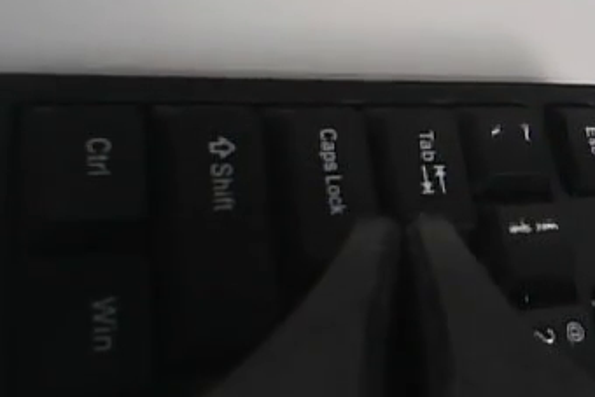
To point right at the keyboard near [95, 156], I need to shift 46 mm to the left and 17 mm up.
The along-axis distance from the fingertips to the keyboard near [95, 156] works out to 18 mm.
